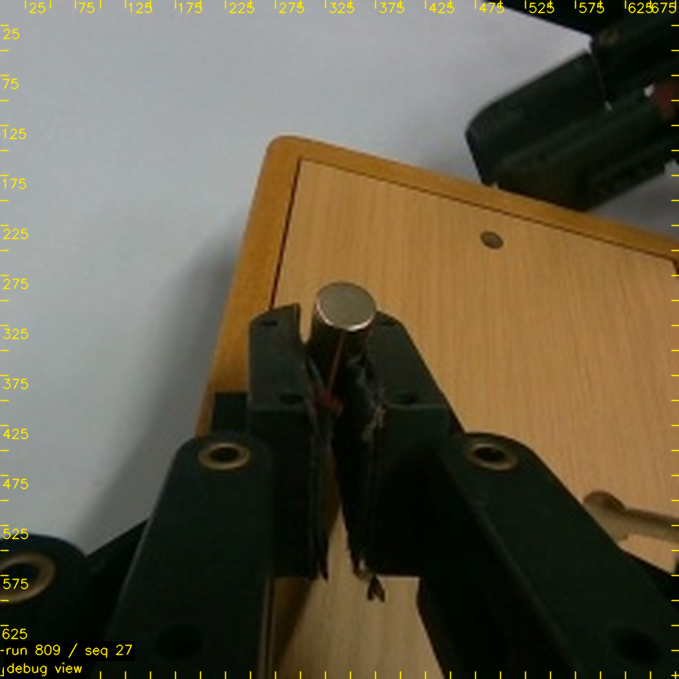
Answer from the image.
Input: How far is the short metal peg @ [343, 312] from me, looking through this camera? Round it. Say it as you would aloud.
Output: Nine centimetres.
